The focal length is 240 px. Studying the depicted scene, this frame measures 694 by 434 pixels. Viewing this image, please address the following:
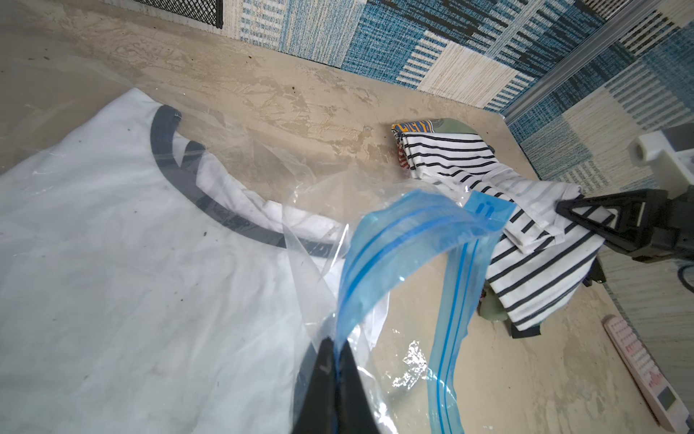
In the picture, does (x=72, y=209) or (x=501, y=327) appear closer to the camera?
(x=72, y=209)

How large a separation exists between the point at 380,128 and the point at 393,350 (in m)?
0.336

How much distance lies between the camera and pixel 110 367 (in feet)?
0.569

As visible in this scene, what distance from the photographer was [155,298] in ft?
0.654

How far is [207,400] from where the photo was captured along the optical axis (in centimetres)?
18.6

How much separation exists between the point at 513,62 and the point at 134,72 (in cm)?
75.4

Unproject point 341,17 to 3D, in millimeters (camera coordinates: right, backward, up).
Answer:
(10, -418, 312)

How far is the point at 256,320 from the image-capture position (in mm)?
220

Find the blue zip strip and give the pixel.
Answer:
(397, 241)

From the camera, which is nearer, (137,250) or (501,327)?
(137,250)

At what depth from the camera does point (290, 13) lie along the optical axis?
394 mm

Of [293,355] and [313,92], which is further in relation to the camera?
[313,92]

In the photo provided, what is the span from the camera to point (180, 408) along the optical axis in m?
0.178

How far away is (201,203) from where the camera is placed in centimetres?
24.9

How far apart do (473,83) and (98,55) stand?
0.721 m

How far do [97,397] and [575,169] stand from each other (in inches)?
35.38

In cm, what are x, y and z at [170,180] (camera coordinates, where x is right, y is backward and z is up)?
(-16.8, -24.7, 2.9)

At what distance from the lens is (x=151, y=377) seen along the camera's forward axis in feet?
0.588
